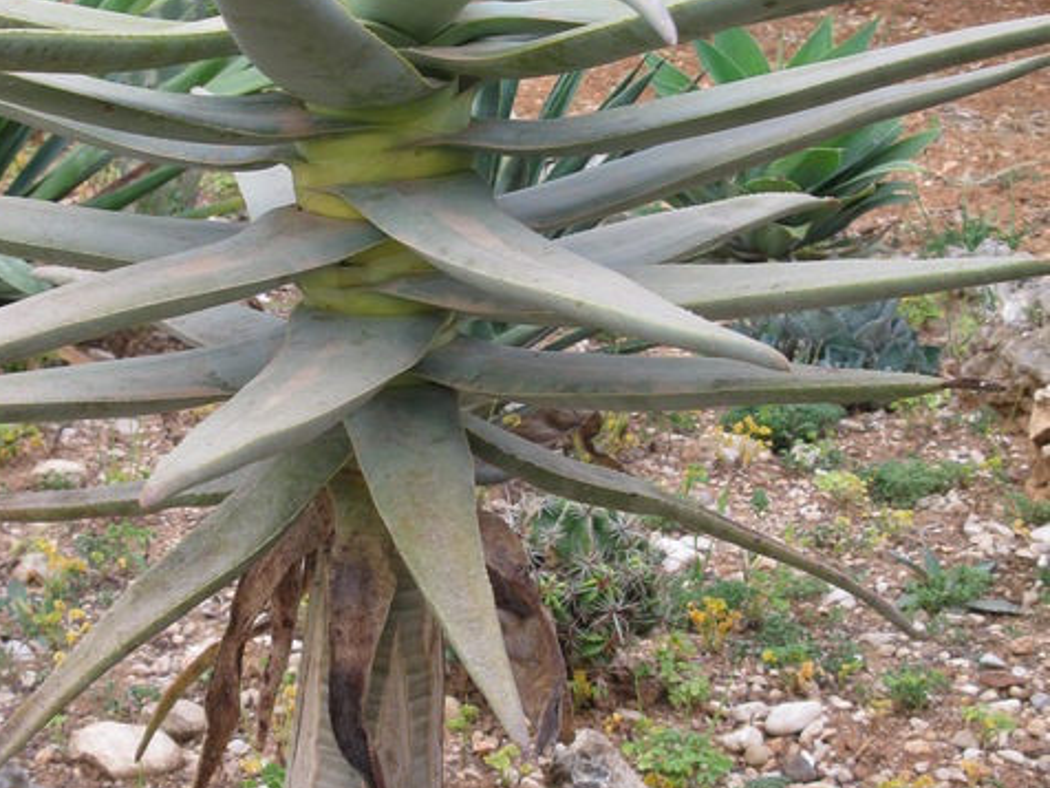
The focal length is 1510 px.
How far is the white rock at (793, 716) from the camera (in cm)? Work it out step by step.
Edge pixels: (763, 720), (823, 716)
Real span: about 11.0 cm
Span in the image = sqrt((823 - 763)^2 + (720 - 716)^2) = 60 px
Distance = focal length * real span / span in the image = 1510 * 11.0 / 60 = 276.8 cm
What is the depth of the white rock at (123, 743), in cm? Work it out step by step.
Edge pixels: (68, 744), (183, 760)
Real span: about 19.6 cm
Span in the image = sqrt((183 - 68)^2 + (760 - 744)^2) = 116 px
Distance = focal length * real span / span in the image = 1510 * 19.6 / 116 = 255.1 cm
